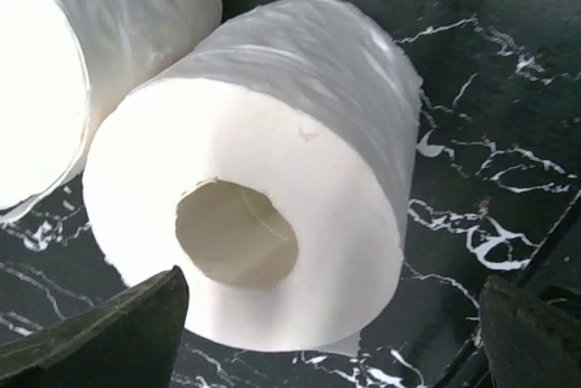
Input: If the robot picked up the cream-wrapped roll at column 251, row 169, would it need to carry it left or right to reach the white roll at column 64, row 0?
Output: Left.
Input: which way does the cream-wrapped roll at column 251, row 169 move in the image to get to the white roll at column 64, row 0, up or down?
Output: Up.
